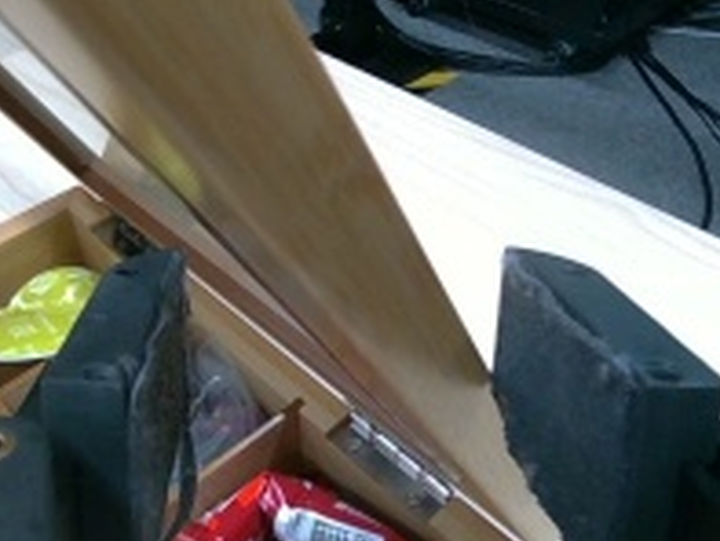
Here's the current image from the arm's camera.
Compute the depth of the hinge at 385,458 in camera coordinates. Answer: 23.1 cm
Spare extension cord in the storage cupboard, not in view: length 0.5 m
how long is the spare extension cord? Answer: 0.5 m
what is distance of pixel 692,31 to the camera Answer: 193.1 cm
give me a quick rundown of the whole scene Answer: An open wooden box with divided compartments sits on a pale tabletop, with its lid raised between two dark gripper jaws. Inside are a red packet, a yellow-green wrapped item and something in clear plastic. Black equipment and cables are in the background over a grey floor.
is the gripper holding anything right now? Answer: Doesn't look like it, the jaws are open
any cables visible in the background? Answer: Yes, black ones at top right
pixel 645,436 vs pixel 67,323, which is further away Answer: pixel 67,323
